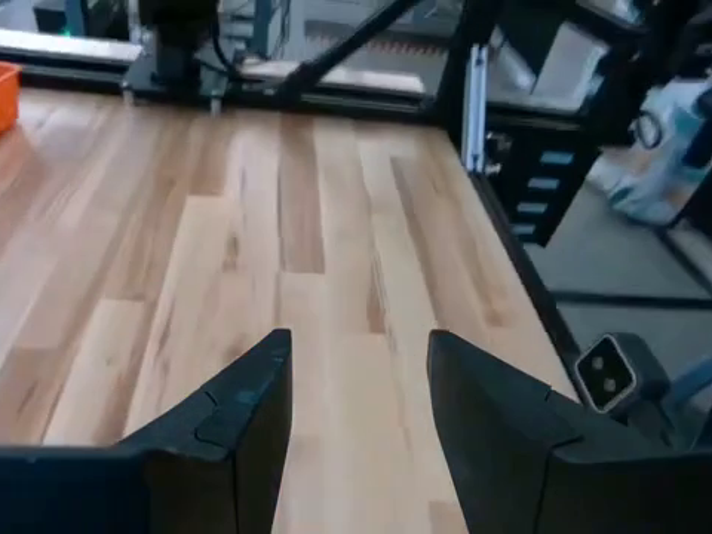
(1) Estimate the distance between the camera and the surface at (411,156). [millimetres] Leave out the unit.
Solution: 603
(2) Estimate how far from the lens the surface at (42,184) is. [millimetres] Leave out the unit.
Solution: 438
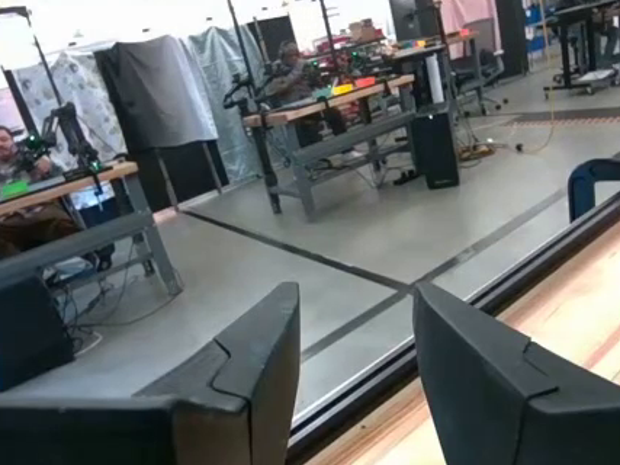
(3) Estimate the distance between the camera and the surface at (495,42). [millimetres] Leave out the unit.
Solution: 5235
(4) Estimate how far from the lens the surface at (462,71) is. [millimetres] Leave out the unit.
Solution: 5276
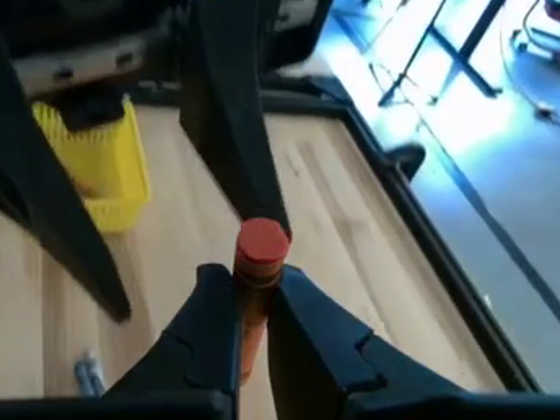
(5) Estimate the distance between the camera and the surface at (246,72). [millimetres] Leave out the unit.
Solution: 150
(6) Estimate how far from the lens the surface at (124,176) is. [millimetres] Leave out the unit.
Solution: 521
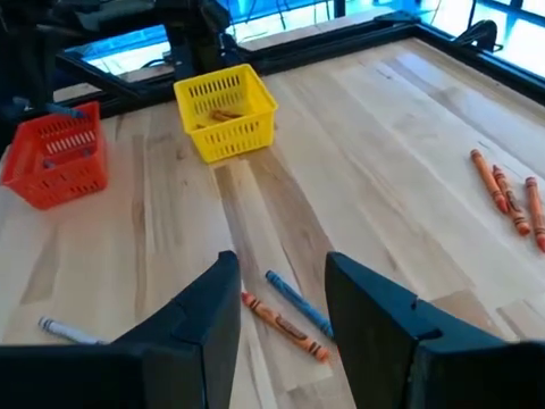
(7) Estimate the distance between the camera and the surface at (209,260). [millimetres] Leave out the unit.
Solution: 352
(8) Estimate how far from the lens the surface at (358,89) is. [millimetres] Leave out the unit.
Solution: 558
